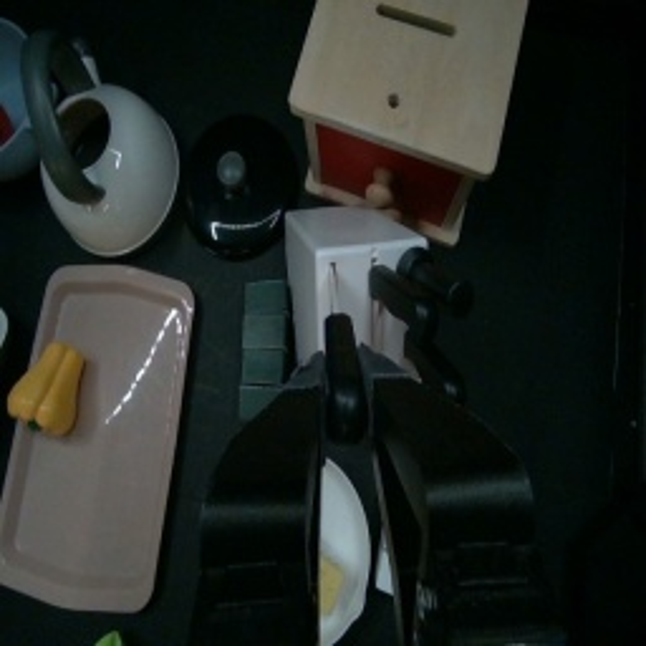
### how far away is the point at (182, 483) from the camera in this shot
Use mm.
Roughly 347 mm from the viewpoint.

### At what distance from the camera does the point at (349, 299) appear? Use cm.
The depth is 24.7 cm.

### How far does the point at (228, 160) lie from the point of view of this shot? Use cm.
About 35.8 cm.

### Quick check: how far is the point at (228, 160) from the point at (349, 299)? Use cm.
Around 18.0 cm, point to point.

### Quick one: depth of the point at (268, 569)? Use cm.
Close to 7.1 cm.

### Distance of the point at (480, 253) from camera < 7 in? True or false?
false

